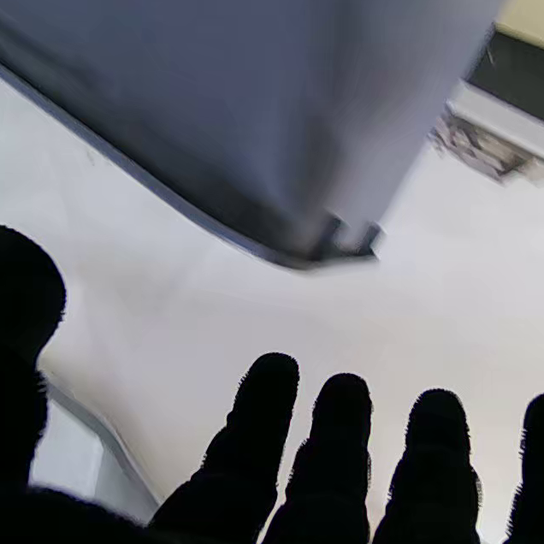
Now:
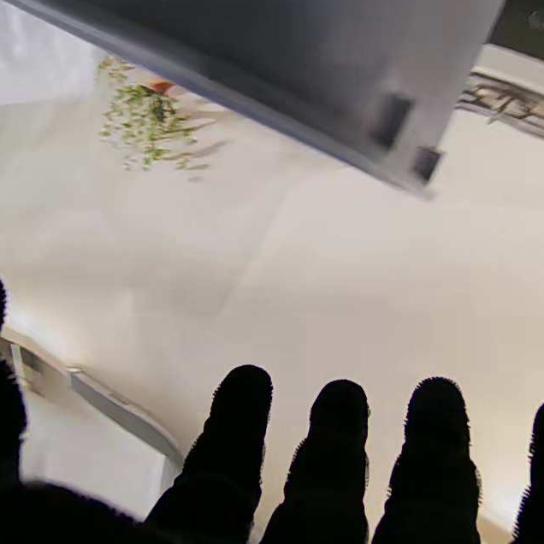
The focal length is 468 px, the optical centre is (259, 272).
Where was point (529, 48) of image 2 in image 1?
[485, 84]
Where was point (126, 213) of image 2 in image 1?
[85, 201]
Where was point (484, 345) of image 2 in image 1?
[408, 367]
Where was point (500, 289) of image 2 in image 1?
[430, 315]
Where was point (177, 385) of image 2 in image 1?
[118, 373]
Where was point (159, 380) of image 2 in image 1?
[100, 368]
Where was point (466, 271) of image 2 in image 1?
[400, 294]
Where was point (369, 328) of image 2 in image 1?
[303, 339]
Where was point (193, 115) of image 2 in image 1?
hidden
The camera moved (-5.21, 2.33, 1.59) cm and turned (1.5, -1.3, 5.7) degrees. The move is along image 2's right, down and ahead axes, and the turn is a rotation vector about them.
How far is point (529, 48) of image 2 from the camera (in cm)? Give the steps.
Match in image 1: (485, 84)
Lens distortion: small
Without the rotation = (485, 84) rotated by (-1.5, 1.3, -5.7) degrees = (476, 74)
Disparity in x = 476 - 529 = -53 px
Pixels from centre = 476 - 259 = 217 px
Depth = (focal length * move right - pixels from centre * move ahead) / disparity = (468 * (-5.21) - 217 * 1.59) / (-53) = (-2438.28 - 345.03) / (-53) = -2783.31 / (-53) = 52.5 cm
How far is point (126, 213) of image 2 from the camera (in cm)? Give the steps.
Match in image 1: (85, 201)
Lens distortion: small
Without the rotation = (85, 201) rotated by (-1.5, 1.3, -5.7) degrees = (92, 231)
Disparity in x = 92 - 126 = -34 px
Pixels from centre = 92 - 259 = -167 px
Depth = (focal length * move right - pixels from centre * move ahead) / disparity = (468 * (-5.21) - (-167) * 1.59) / (-34) = (-2438.28 - (-265.53)) / (-34) = -2172.75 / (-34) = 63.9 cm
